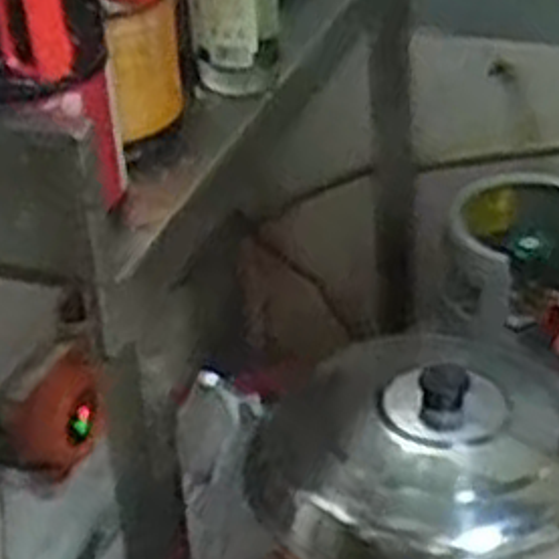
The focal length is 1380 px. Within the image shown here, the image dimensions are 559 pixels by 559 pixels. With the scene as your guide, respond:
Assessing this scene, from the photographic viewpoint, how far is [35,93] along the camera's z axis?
0.883 meters

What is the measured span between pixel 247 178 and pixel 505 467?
69.9 cm

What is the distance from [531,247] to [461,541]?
0.412 m

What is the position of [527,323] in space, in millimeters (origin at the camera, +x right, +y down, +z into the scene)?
(249, 45, 1382)

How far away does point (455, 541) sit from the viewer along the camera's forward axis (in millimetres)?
1070

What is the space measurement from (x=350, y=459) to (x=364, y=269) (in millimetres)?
748

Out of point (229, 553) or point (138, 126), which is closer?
point (138, 126)

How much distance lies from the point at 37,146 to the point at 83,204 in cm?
4.6

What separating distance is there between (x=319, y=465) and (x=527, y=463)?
20.4 centimetres

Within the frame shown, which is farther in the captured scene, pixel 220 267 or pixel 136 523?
pixel 220 267

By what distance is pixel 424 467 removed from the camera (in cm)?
110.3

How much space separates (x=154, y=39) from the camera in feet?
3.316

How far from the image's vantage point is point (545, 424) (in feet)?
3.948

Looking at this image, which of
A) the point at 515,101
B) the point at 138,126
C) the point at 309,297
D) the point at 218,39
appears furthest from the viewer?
the point at 309,297

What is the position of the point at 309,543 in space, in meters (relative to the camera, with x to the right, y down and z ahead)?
(0.024, 0.201, 1.084)

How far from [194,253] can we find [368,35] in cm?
43.1

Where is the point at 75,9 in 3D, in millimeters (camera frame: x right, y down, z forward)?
(-132, -175, 897)

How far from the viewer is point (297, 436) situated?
3.792ft

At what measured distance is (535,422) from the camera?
120.5cm

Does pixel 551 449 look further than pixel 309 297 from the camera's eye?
No

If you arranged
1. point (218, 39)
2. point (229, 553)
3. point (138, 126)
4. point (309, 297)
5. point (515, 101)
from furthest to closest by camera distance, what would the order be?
point (309, 297), point (515, 101), point (229, 553), point (218, 39), point (138, 126)

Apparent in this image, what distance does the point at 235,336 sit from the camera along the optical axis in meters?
1.962

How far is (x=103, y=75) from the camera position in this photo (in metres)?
0.929
